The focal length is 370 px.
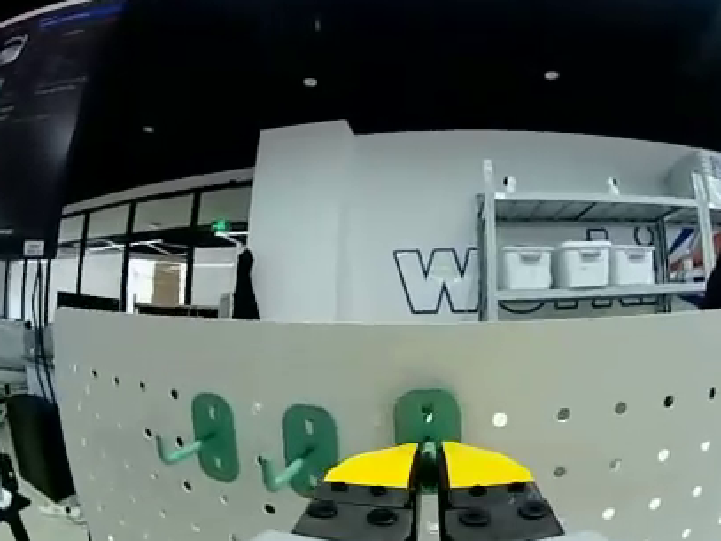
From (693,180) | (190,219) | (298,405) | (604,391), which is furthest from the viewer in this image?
(190,219)

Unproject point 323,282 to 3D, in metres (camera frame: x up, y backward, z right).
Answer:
(-0.088, -2.668, -0.266)

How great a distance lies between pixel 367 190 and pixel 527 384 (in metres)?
2.804

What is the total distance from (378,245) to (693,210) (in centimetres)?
233.4

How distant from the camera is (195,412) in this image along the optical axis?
0.163 m

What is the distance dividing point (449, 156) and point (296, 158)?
120.9cm

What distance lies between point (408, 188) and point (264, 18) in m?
1.632

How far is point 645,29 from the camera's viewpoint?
1.418 meters

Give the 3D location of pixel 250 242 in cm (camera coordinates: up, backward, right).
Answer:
(21.6, -283.2, -86.2)

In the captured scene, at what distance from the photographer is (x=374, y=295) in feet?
8.923

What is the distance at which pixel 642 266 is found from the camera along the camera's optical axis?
5.641 feet

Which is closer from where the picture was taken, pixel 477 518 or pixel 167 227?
pixel 477 518

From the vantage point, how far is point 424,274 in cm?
267.2

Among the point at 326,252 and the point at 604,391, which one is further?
the point at 326,252

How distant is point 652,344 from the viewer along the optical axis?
4.57 inches

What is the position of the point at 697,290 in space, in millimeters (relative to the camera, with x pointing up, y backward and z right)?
(-130, -1634, 2075)

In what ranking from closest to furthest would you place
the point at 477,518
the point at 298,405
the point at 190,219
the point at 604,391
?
the point at 477,518, the point at 604,391, the point at 298,405, the point at 190,219

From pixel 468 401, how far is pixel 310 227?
2.688m

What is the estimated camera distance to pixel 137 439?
0.173 m

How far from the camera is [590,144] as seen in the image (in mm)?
2493

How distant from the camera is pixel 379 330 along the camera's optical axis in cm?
14.5

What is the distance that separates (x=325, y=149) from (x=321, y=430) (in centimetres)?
292.5

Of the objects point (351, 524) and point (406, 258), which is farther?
point (406, 258)
